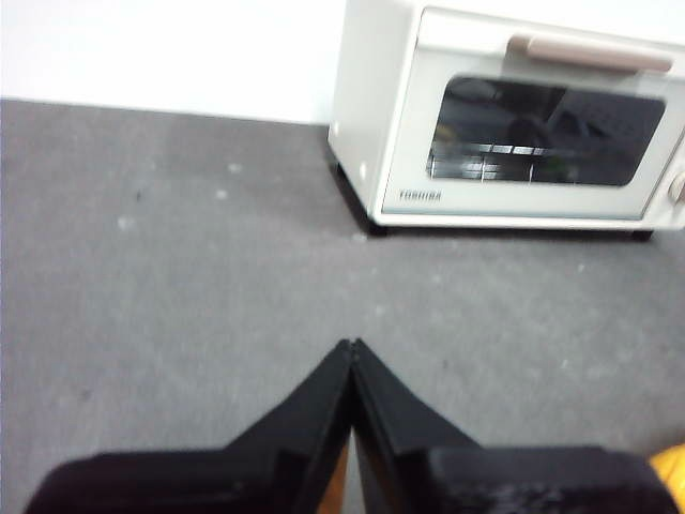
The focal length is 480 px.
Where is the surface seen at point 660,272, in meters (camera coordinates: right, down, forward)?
(0.315, 0.015, 0.497)

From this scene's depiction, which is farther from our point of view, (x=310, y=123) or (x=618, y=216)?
(x=310, y=123)

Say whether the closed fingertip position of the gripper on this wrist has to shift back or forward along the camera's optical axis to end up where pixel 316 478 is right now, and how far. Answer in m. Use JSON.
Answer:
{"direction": "back", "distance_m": 0.044}

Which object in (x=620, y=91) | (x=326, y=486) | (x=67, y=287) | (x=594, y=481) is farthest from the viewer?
(x=620, y=91)

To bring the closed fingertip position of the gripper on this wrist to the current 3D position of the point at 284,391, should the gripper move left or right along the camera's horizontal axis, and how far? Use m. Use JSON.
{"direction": "left", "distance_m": 0.041}

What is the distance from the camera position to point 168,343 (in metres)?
0.311

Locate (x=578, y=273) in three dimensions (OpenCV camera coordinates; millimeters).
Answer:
(221, 16, 473)

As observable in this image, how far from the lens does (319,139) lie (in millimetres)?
697

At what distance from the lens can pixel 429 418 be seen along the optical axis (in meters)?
0.088

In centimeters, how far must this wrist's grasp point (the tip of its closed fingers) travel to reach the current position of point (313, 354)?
20.3

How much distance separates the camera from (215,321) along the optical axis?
33.4 centimetres

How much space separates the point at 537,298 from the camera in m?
0.425

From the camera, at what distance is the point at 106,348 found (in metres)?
0.299

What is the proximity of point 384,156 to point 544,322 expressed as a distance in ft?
0.620

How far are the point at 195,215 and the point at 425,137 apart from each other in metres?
0.222

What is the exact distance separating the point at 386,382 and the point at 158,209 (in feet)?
1.326

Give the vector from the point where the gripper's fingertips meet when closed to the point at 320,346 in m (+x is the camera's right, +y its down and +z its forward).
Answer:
(-0.021, 0.031, 0.207)

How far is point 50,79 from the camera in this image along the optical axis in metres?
0.639

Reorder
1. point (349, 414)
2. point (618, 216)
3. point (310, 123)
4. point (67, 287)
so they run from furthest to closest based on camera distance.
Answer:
1. point (310, 123)
2. point (618, 216)
3. point (67, 287)
4. point (349, 414)

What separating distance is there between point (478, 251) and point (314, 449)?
0.428m

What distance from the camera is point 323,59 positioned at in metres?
0.723

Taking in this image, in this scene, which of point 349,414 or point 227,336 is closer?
point 349,414

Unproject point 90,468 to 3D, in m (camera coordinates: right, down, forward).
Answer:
(-0.030, 0.024, 0.055)

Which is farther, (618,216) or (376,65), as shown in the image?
(618,216)

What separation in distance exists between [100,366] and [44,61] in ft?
1.727

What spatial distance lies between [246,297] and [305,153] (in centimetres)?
32.5

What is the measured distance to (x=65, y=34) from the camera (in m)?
0.619
